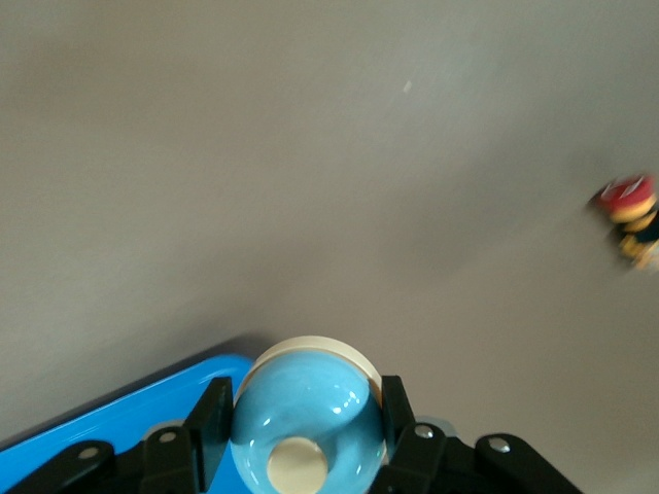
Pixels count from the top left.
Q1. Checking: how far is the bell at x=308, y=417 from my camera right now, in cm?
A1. The bell at x=308, y=417 lies at roughly 13.3cm from the camera.

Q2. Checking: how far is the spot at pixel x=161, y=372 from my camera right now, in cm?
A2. The spot at pixel x=161, y=372 lies at roughly 35.4cm from the camera.

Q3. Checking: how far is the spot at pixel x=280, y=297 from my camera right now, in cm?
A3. The spot at pixel x=280, y=297 lies at roughly 35.3cm from the camera.

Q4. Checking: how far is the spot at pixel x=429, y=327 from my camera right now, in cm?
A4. The spot at pixel x=429, y=327 lies at roughly 36.6cm from the camera.

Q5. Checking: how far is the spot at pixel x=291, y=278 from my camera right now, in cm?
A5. The spot at pixel x=291, y=278 lies at roughly 35.2cm from the camera.

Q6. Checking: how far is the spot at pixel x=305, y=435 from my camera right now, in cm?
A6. The spot at pixel x=305, y=435 lies at roughly 13.0cm from the camera.

